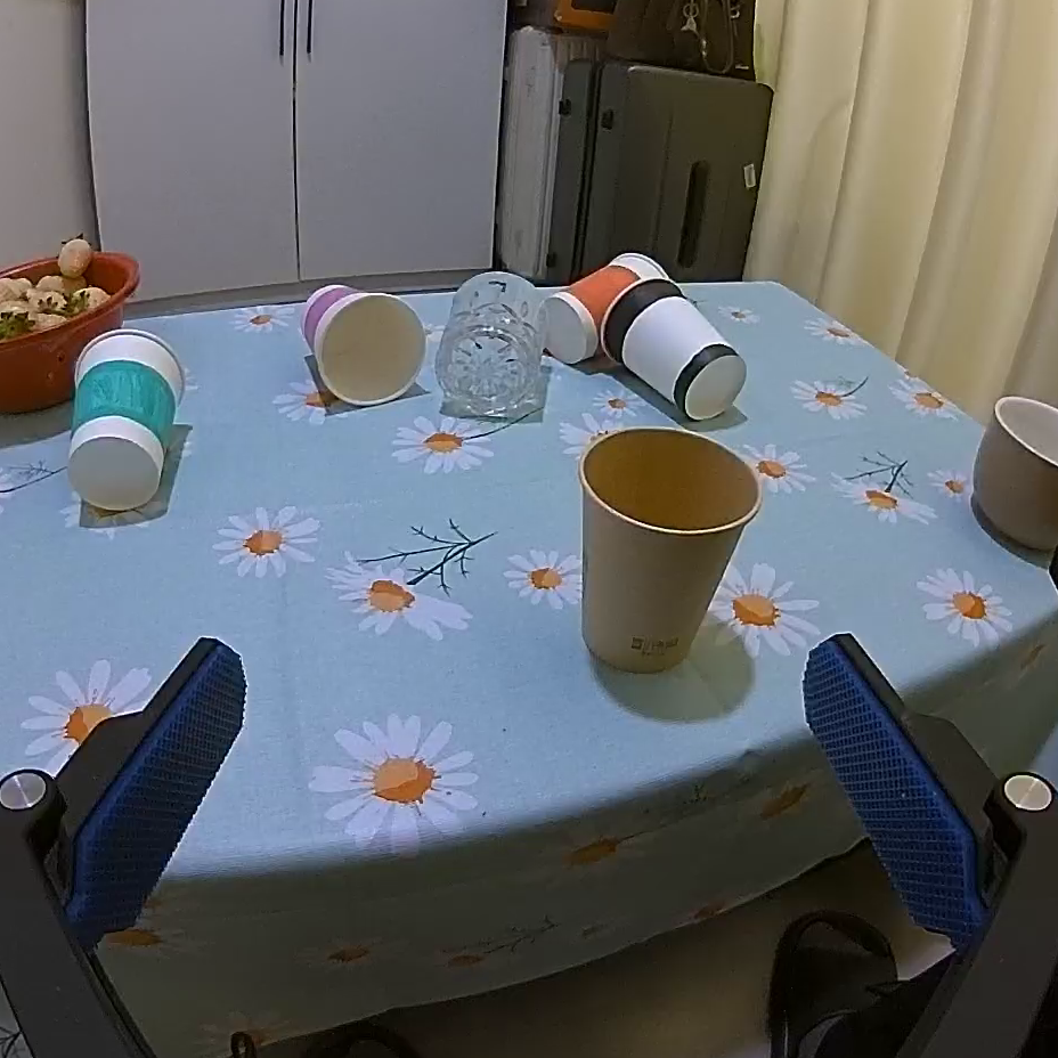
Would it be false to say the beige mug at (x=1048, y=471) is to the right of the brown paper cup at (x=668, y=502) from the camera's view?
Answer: no
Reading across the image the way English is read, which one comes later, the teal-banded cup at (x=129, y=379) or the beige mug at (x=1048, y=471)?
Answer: the beige mug
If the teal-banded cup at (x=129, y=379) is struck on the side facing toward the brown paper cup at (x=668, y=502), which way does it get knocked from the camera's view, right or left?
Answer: left
